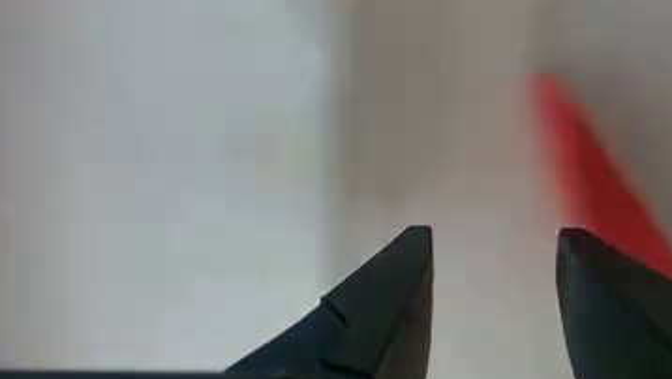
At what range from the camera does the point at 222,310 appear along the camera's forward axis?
0.525ft

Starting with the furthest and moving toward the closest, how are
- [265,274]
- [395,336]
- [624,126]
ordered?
[265,274] → [624,126] → [395,336]

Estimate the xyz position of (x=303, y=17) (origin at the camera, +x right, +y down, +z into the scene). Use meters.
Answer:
(-0.007, -0.038, 0.137)

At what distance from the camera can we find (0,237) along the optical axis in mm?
160

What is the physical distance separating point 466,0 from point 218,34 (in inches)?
2.20

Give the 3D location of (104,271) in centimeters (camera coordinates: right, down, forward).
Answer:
(-5.5, 1.9, 16.0)

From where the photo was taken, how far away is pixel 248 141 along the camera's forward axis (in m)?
0.147

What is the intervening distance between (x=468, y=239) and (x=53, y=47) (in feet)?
0.342

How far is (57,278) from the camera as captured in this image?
162 millimetres

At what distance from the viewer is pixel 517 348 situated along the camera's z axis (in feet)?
0.506

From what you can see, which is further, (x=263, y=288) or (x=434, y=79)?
(x=263, y=288)

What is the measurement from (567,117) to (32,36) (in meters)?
0.122

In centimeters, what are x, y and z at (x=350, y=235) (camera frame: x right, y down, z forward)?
(0.4, 1.1, 15.0)

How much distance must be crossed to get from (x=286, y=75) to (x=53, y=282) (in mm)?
77

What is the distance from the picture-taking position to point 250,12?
138mm

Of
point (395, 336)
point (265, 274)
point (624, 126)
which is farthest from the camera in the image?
point (265, 274)

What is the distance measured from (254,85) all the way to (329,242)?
4.2 centimetres

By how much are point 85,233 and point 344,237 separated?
0.062m

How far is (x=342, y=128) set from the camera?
0.469 feet

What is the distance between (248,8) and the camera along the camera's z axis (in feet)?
0.451

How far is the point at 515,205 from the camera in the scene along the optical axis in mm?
143

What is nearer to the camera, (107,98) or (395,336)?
(395,336)

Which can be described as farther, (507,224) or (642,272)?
(507,224)
